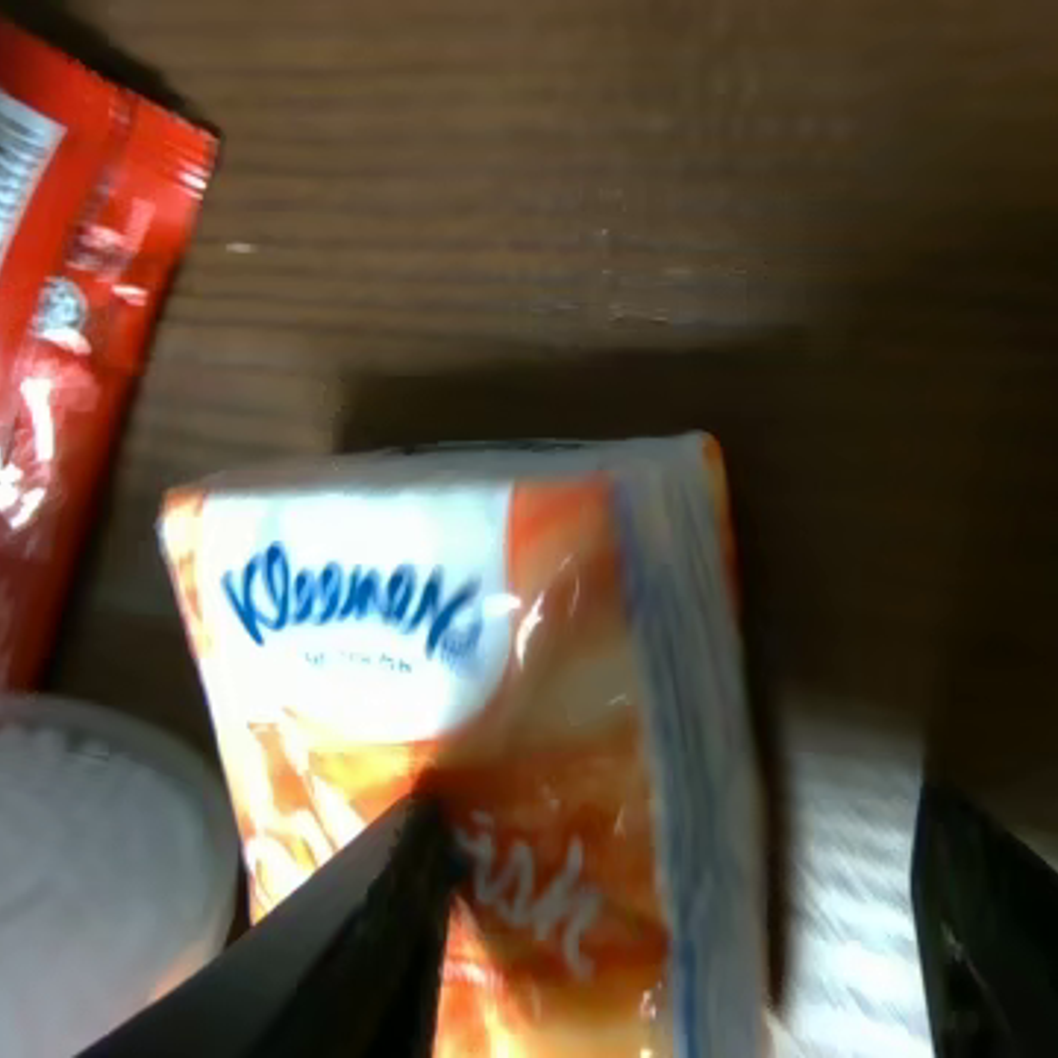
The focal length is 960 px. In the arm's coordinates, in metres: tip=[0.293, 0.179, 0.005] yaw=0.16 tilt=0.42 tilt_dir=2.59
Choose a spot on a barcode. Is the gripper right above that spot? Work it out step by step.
Barcode: pixel (4, 136)
Where the gripper would land: (662, 875)
Offset right in the picture ~ -0.087 m
Offset up in the picture ~ 0.078 m
Picture right, in the arm's axes = (cos(yaw), sin(yaw)) = (cos(0.16), sin(0.16)) = (0.987, 0.159)
Picture up, in the arm's axes = (-sin(yaw), cos(yaw)) = (-0.159, 0.987)
Move = offset right * picture right + offset up * picture up = -0.087 * (0.987, 0.159) + 0.078 * (-0.159, 0.987) = (-0.098, 0.063) m
New position = tip + move = (0.293, 0.179) + (-0.098, 0.063) = (0.195, 0.242) m
Length of the move = sqrt((-0.098)**2 + 0.063**2) = 0.117 m
Lined up (within 0.02 m)? 0.117 >= 0.02, so no
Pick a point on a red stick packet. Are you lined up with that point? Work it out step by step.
Red stick packet: pixel (74, 163)
Where the gripper would land: (662, 875)
Offset right in the picture ~ -0.078 m
Offset up in the picture ~ 0.074 m
Picture right, in the arm's axes = (cos(yaw), sin(yaw)) = (cos(0.16), sin(0.16)) = (0.987, 0.159)
Picture up, in the arm's axes = (-sin(yaw), cos(yaw)) = (-0.159, 0.987)
Move = offset right * picture right + offset up * picture up = -0.078 * (0.987, 0.159) + 0.074 * (-0.159, 0.987) = (-0.089, 0.061) m
New position = tip + move = (0.293, 0.179) + (-0.089, 0.061) = (0.204, 0.240) m
Length of the move = sqrt((-0.089)**2 + 0.061**2) = 0.108 m
Lined up (within 0.02 m)? 0.108 >= 0.02, so no
